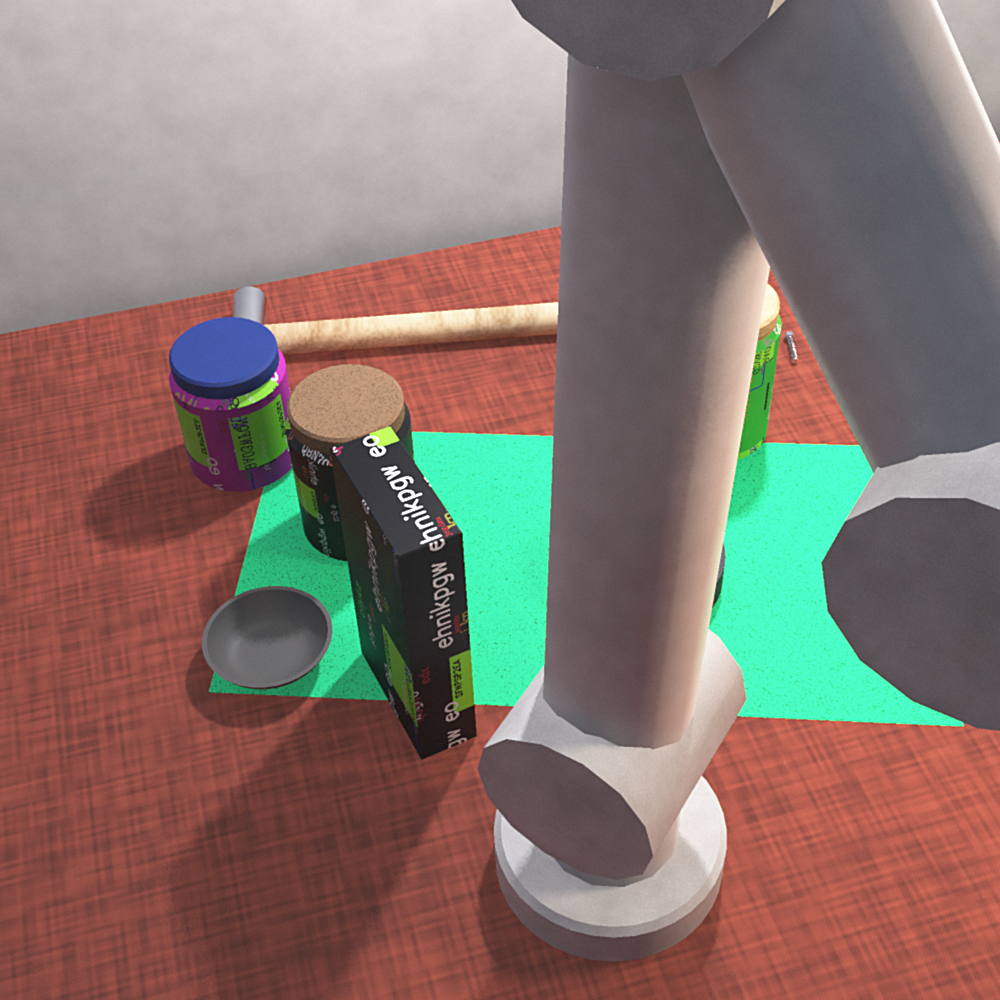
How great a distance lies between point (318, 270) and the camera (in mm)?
1494

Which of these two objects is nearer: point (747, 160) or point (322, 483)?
point (747, 160)

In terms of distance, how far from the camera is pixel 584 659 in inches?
25.52

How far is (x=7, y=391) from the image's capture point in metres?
1.137

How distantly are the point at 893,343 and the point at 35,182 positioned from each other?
1.089 m

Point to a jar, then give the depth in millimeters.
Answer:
[232,403], 987 millimeters

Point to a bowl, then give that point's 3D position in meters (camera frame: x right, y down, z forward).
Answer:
(267, 637), at (-0.152, 0.090, 0.950)

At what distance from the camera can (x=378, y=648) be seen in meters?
0.885

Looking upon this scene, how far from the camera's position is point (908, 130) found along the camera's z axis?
40.6cm

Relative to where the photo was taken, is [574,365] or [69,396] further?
[69,396]

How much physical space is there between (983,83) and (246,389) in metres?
0.983

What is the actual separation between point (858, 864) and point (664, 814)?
18.9 centimetres

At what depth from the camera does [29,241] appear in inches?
54.26

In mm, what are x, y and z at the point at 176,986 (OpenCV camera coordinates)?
(-176, 264, 786)

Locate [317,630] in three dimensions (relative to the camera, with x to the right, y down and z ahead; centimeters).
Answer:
(-11.9, 8.5, 94.4)

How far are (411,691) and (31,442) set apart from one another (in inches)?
16.76

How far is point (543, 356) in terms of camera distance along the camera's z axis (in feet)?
3.766

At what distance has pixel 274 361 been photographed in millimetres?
997

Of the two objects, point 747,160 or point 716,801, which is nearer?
point 747,160
